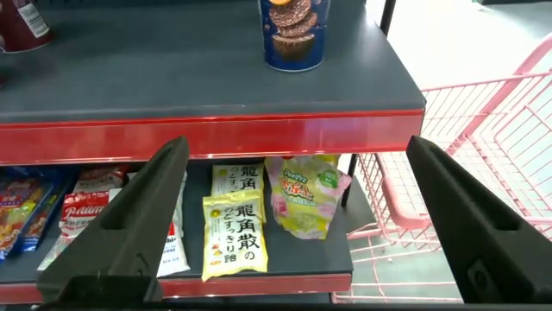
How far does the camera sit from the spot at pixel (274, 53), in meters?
That's 0.274 m.
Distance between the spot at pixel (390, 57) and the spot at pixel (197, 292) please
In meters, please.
I get 0.497 m.
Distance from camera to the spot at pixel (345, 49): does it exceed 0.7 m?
no
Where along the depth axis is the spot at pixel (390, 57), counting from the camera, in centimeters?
That's 29.8 cm.
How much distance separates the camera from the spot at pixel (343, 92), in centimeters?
26.3 cm, roughly.
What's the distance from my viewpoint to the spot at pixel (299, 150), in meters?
Maybe 0.268 m.
